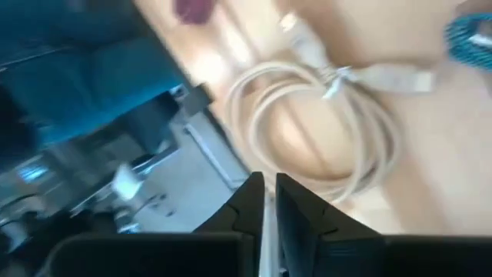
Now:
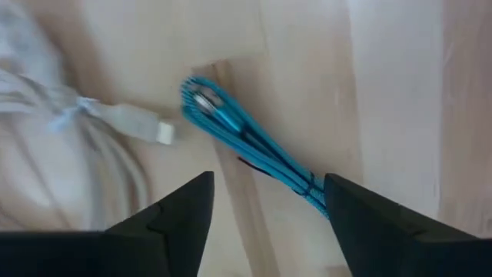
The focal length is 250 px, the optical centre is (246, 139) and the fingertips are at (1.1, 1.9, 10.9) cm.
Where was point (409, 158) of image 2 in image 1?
out of view
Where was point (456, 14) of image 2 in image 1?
out of view
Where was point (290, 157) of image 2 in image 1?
out of view
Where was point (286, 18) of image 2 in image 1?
out of view
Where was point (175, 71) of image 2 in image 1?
[432, 20]
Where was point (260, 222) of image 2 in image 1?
out of view
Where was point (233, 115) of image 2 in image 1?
out of view
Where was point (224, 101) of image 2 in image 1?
out of view
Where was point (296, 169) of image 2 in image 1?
out of view
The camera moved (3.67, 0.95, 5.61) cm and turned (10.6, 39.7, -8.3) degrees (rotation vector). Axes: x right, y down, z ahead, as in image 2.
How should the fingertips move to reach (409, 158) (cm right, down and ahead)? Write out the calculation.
In image 1: out of view, so can't triangulate
Estimated depth: about 14.6 cm
Right of the camera = (x - centre x) * depth / focal length = (409 - 246) * 14.6 / 250 = 9.5 cm
Down from the camera = (y - centre y) * depth / focal length = (158 - 139) * 14.6 / 250 = 1.1 cm
From the fingertips = (right, down, depth) - fingertips = (9.5, 1.1, 14.6) - (1.1, 1.9, 10.9) = (8.4, -0.8, 3.7) cm
Between the fingers? no
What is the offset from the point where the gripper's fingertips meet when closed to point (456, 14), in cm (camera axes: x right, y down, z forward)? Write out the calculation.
In image 1: out of view, so can't triangulate
Estimated depth: about 11.9 cm
Right of the camera = (x - centre x) * depth / focal length = (456 - 246) * 11.9 / 250 = 10.0 cm
Down from the camera = (y - centre y) * depth / focal length = (14 - 139) * 11.9 / 250 = -6.0 cm
From the fingertips = (right, down, depth) - fingertips = (10.0, -6.0, 11.9) - (1.1, 1.9, 10.9) = (8.9, -7.9, 1.0) cm
Between the fingers? no
